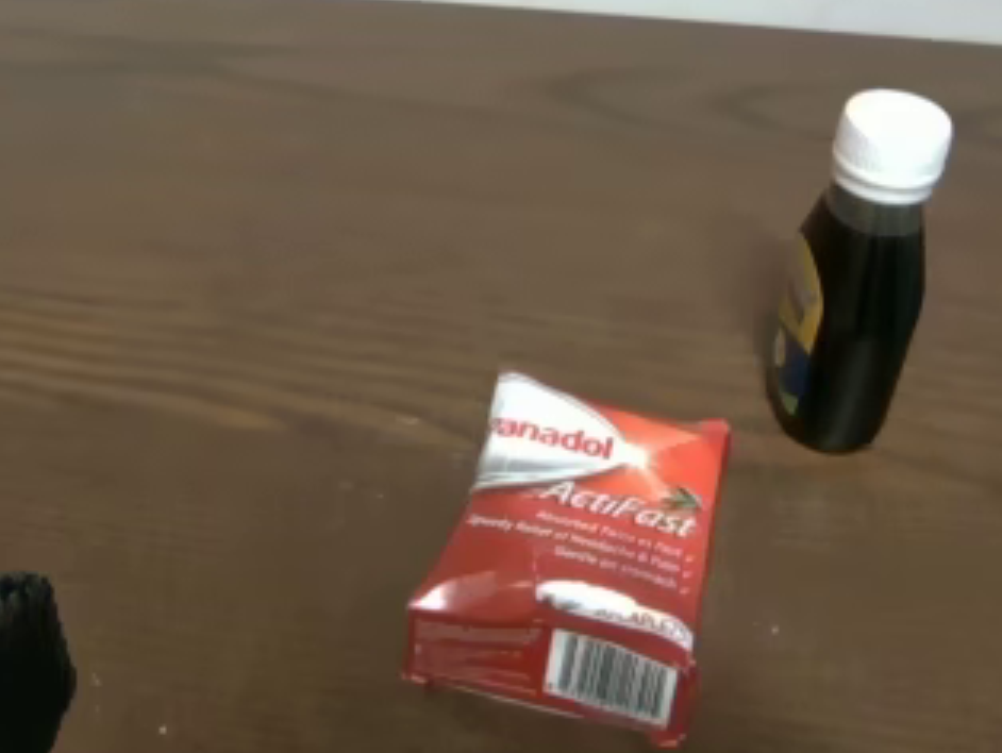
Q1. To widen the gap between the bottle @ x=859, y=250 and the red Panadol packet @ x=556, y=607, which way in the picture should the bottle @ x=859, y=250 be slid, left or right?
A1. Right

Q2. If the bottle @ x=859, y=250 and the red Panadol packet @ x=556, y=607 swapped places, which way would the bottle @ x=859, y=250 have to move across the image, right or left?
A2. Left

